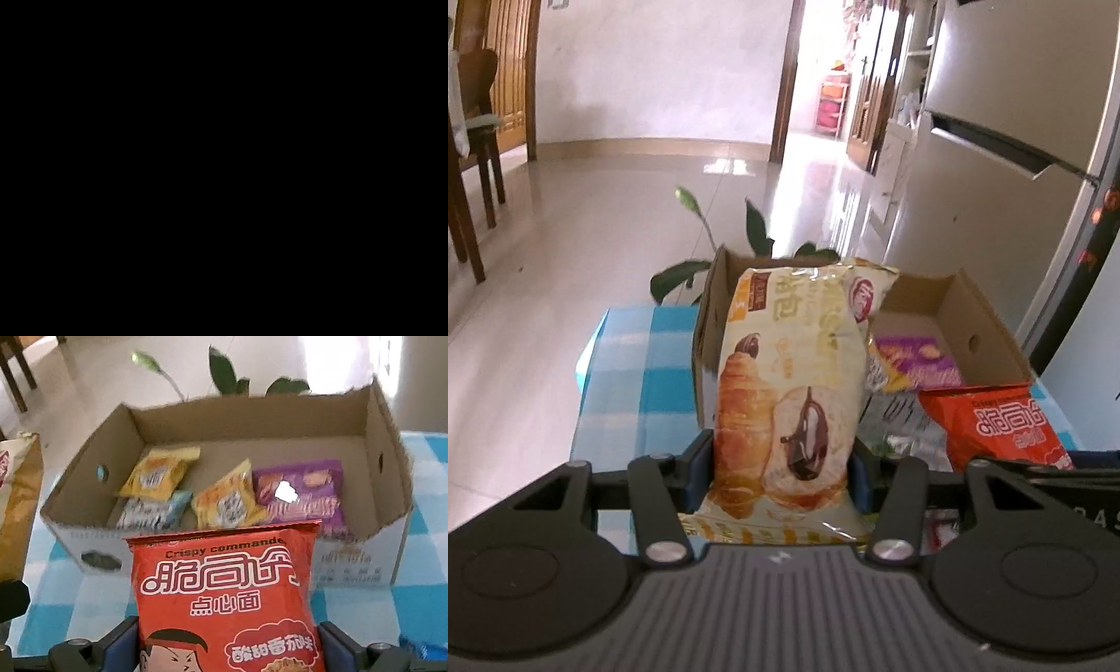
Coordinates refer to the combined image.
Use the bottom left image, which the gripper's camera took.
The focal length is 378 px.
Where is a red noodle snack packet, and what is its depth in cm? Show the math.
Pixel: (228, 622)
Edge pixels: (138, 641), (313, 624)
Span in the image = √((313 - 138)² + (641 - 624)²) = 176 px
Real span ≈ 6.1 cm
Distance from the camera = focal length · real span / span in the image = 378 · 6.1 / 176 = 13.1 cm
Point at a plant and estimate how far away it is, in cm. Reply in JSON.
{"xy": [228, 374], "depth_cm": 69.9}
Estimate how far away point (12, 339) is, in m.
1.460
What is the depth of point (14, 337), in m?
1.486
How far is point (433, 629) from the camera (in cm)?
25.4
